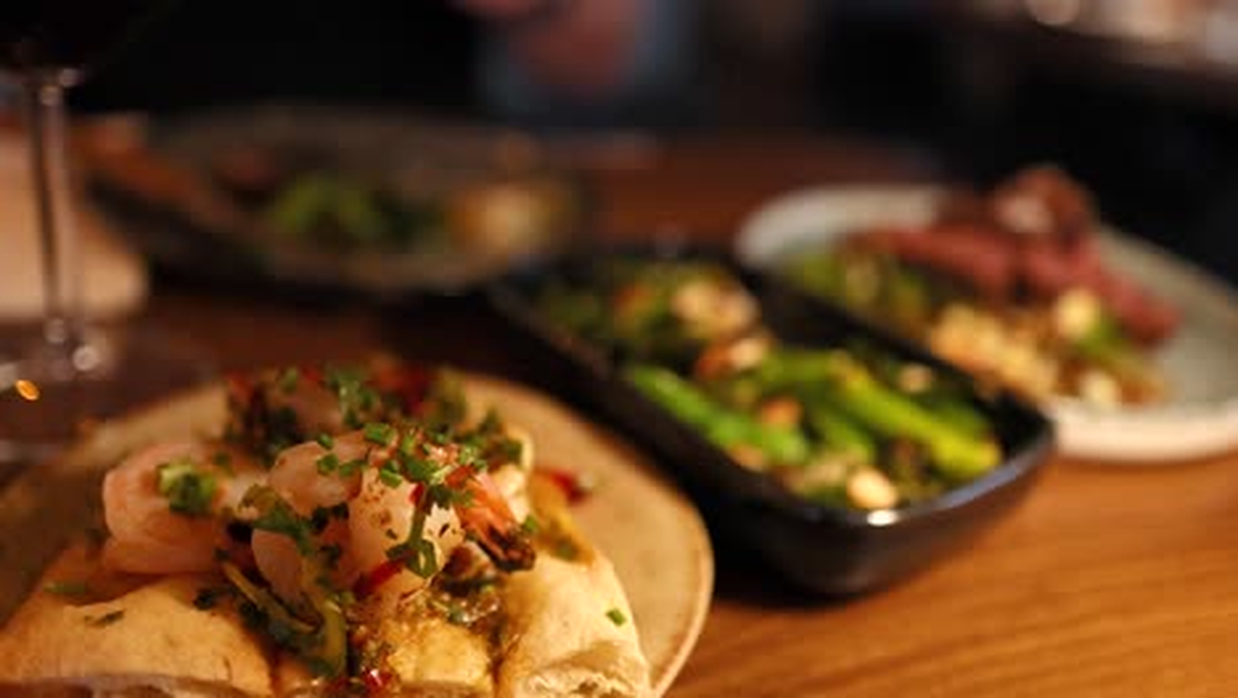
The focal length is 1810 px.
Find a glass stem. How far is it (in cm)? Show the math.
Pixel: (54, 212)
Opposite edges: (43, 72), (67, 368)
Apparent size = √((67 - 43)² + (368 - 72)²) = 297 px
True size ≈ 9.7 cm
Distance from the camera = focal length · true size / apparent size = 1810 · 9.7 / 297 = 59.1 cm
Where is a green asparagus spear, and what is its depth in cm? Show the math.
Pixel: (879, 408)
Opposite edges: (771, 352), (995, 464)
Apparent size = √((995 - 771)² + (464 - 352)²) = 250 px
True size ≈ 8.7 cm
Distance from the camera = focal length · true size / apparent size = 1810 · 8.7 / 250 = 63.0 cm
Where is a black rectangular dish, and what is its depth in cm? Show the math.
Pixel: (755, 493)
Opposite edges: (490, 297), (993, 519)
Apparent size = √((993 - 490)² + (519 - 297)²) = 550 px
True size ≈ 16.7 cm
Distance from the camera = focal length · true size / apparent size = 1810 · 16.7 / 550 = 55.0 cm
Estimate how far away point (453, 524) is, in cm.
46.6
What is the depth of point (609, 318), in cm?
69.0
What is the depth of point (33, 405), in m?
0.595
